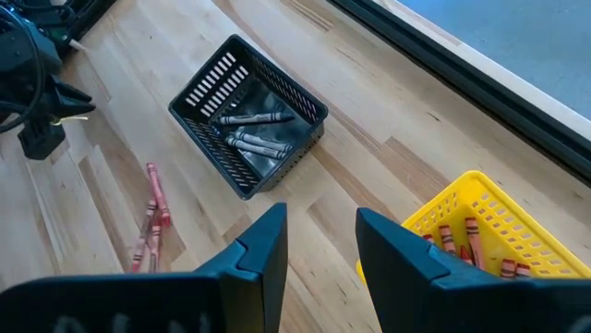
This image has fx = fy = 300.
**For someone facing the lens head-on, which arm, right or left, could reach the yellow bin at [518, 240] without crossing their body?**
left

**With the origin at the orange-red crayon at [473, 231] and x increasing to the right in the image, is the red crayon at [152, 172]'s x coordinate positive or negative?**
negative

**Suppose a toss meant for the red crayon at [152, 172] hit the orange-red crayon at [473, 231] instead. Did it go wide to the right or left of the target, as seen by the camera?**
right

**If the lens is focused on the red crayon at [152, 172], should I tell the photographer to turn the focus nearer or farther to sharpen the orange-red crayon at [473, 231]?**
nearer

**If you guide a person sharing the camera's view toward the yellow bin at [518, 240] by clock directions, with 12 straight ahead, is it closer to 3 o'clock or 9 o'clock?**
3 o'clock

